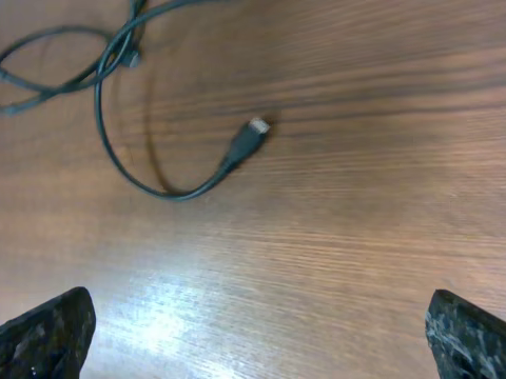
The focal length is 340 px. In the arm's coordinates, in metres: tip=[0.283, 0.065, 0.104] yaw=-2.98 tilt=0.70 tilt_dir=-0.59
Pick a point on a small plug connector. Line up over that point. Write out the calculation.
Small plug connector: at (249, 138)
Where the gripper would land: (371, 255)
Gap right in the picture: about -0.079 m
Gap up in the picture: about 0.072 m
Picture right, in the arm's axes = (cos(yaw), sin(yaw)) = (cos(-2.98), sin(-2.98)) = (-0.987, -0.161)
Picture up, in the arm's axes = (-sin(yaw), cos(yaw)) = (0.161, -0.987)
Move = gap right * picture right + gap up * picture up = -0.079 * (-0.987, -0.161) + 0.072 * (0.161, -0.987) = (0.090, -0.058) m
New position = tip + move = (0.283, 0.065) + (0.090, -0.058) = (0.373, 0.007) m
Distance to move = sqrt(0.090^2 + (-0.058)^2) = 0.107 m
Lined up before the move (within 0.02 m)? 0.107 >= 0.02, so no
